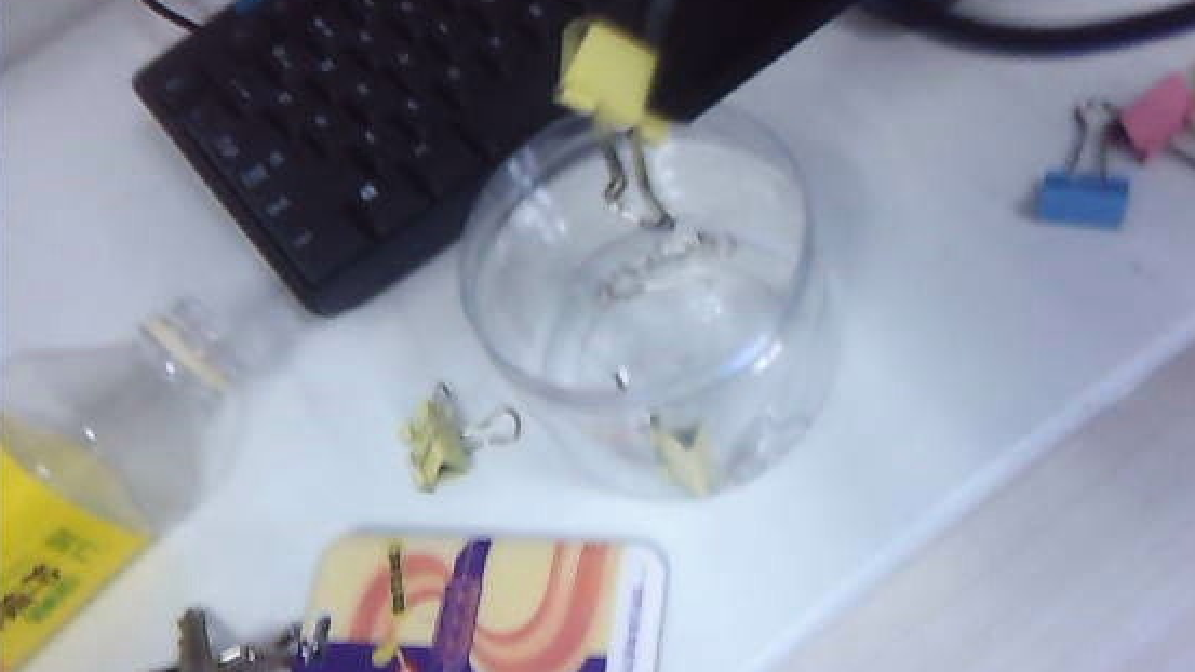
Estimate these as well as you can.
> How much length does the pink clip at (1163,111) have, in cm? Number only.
2.6
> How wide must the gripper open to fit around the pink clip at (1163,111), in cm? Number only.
1.6
